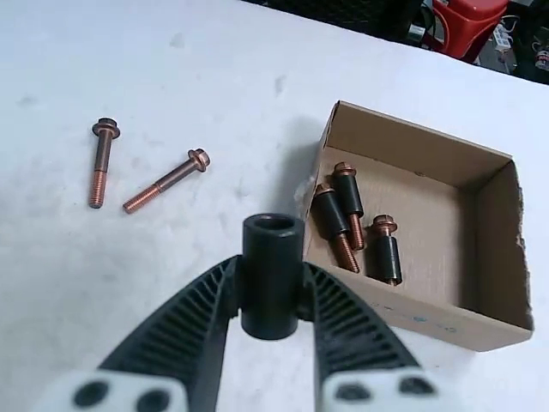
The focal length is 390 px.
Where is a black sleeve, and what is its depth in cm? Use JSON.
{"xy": [272, 258], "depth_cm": 12.2}
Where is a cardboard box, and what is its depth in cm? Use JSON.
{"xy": [493, 233], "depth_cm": 30.9}
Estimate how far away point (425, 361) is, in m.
0.266
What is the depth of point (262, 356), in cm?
24.8
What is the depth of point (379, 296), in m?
0.247
